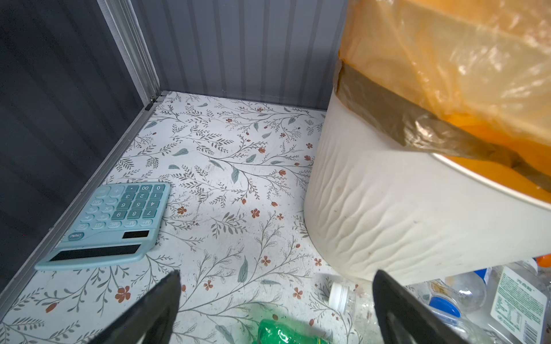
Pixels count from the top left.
1. Which of the spot at <457, 41> and the pale blue calculator at <114, 222> is at the greater distance from the camera?
The pale blue calculator at <114, 222> is further.
2. Give the 3D distance separating the pale blue calculator at <114, 222> and the spot at <178, 120>. Use m.
I get 0.267 meters.
3. Estimate the distance from the camera to the spot at <345, 242>. Use m.
Estimated at 0.237 meters.
4. Camera distance of the spot at <93, 287> in m?
It's about 0.260 meters away.
5. Please report the distance between the lens and the spot at <178, 120>. Use m.
About 0.475 meters.
6. Tell me which of the spot at <193, 57> and the spot at <48, 72> is more distant from the lens.
Farther: the spot at <193, 57>
